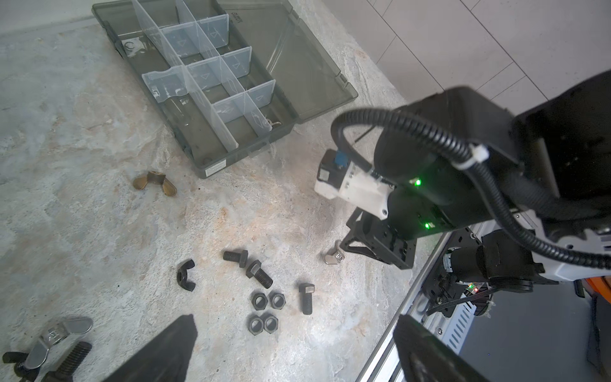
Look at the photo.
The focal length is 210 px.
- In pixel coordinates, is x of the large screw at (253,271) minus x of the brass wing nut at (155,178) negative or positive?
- positive
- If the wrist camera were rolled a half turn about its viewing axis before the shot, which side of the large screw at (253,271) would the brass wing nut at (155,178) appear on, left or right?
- right
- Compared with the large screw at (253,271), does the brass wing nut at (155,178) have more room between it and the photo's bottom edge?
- yes
